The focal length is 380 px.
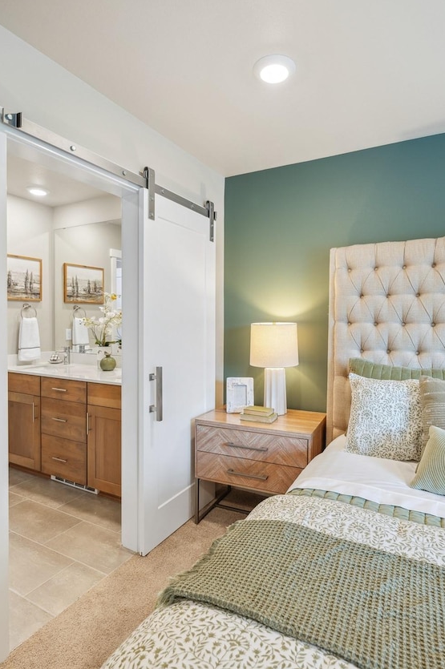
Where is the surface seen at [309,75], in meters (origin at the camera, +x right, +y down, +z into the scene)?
(0.41, -1.22, 1.77)

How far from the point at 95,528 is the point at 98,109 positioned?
255 centimetres

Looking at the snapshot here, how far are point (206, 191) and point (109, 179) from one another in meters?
1.01

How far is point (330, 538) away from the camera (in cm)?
117

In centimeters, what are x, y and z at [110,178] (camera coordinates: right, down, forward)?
(-59, -83, 202)

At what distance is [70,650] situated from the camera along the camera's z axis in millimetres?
1684

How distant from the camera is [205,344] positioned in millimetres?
2864

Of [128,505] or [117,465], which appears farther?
[117,465]

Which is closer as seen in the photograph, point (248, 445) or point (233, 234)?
point (248, 445)

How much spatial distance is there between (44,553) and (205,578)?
70.5 inches

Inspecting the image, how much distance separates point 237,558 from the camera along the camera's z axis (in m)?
1.10

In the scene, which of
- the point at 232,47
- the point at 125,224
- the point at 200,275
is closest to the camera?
the point at 232,47

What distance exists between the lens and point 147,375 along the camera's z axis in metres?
2.28

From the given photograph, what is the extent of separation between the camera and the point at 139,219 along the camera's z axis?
2219 mm

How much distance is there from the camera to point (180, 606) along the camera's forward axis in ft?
3.20

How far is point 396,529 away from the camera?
1225 mm

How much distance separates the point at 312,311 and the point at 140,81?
5.77ft

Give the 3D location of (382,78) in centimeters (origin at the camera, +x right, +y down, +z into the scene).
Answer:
(76, -123, 178)

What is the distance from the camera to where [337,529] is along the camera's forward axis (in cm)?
122

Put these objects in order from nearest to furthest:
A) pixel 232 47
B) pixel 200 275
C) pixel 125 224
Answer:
pixel 232 47
pixel 125 224
pixel 200 275

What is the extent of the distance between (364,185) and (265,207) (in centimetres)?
73

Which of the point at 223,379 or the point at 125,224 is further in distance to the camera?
the point at 223,379

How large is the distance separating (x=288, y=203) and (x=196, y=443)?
1.86 m
